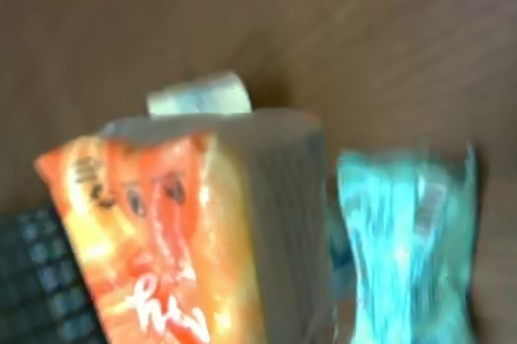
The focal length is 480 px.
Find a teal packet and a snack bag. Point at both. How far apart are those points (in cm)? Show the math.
Teal packet: at (406, 191), depth ≈ 23.8 cm
Snack bag: at (188, 192), depth ≈ 6.7 cm
Gap in the image plane ≈ 8.0 cm
Depth gap = 23.8 - 6.7 = 17.1 cm
Total distance = √(gap in the image plane² + depth gap²) = √(8.0² + 17.1²) = 18.9 cm
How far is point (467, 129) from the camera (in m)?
0.224
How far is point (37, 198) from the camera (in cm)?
76.8
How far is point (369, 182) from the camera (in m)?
0.253
